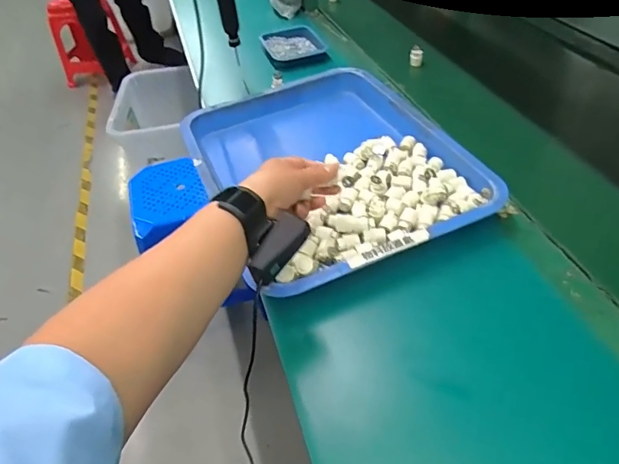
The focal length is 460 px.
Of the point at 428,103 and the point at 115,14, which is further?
the point at 115,14

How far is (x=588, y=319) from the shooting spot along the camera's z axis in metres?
0.472

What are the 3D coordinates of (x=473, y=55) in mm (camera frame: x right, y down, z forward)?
(467, -504, 1311)

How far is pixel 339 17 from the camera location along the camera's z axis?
122.3 cm

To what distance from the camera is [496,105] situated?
34.00 inches

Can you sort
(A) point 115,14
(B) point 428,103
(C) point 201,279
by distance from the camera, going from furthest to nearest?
(A) point 115,14 → (B) point 428,103 → (C) point 201,279

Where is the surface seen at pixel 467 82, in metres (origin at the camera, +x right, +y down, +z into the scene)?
(0.306, -0.290, 0.889)

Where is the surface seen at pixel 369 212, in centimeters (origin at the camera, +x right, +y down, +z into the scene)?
(7.6, -2.5, 58.0)

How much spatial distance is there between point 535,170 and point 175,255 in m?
0.686

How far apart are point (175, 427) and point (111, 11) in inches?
84.63

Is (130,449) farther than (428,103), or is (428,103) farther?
(130,449)

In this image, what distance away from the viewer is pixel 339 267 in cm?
49.6

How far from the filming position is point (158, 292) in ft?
1.178

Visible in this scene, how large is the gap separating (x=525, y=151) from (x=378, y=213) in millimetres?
411

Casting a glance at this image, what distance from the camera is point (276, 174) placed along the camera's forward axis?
465mm

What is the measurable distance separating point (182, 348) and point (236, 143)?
459 mm

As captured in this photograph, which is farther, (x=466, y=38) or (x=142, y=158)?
(x=142, y=158)

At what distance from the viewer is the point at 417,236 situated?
52.7cm

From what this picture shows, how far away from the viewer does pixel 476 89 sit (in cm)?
88.3

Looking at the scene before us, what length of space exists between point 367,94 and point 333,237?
34.7cm

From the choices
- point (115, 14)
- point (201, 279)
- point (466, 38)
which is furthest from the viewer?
point (115, 14)

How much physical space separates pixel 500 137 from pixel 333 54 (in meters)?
0.375

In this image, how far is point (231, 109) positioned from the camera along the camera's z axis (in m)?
0.788
